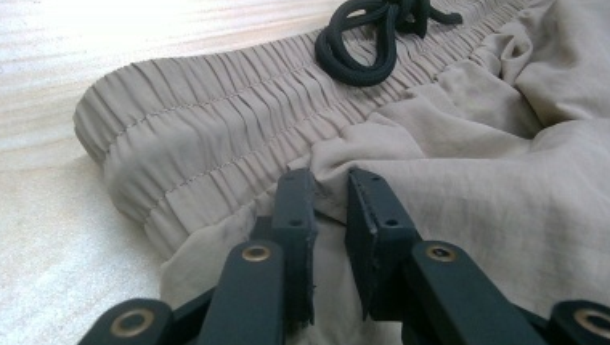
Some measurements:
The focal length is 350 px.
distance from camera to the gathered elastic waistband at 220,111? Close to 10.1 cm.
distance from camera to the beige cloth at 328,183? Close to 10.4 cm.
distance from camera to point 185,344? Close to 6.0 cm.
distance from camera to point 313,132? Close to 12.8 cm.
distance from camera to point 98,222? Close to 9.5 cm.
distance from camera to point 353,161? Close to 11.0 cm.
